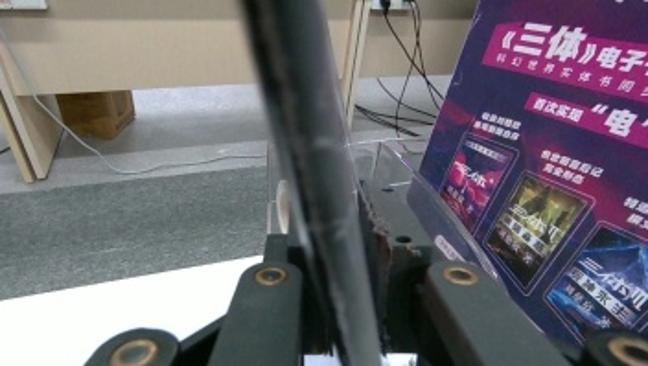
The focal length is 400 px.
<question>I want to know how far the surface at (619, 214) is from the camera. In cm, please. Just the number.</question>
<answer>19.4</answer>
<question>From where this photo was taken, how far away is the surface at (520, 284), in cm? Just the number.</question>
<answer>24.4</answer>
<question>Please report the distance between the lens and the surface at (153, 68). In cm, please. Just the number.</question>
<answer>133.9</answer>
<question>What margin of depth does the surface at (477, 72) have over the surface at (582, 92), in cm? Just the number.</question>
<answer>4.9</answer>
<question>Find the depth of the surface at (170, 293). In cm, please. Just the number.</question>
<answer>31.9</answer>
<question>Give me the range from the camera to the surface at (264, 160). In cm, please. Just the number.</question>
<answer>168.5</answer>
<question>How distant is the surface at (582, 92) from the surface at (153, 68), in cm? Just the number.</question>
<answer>138.3</answer>
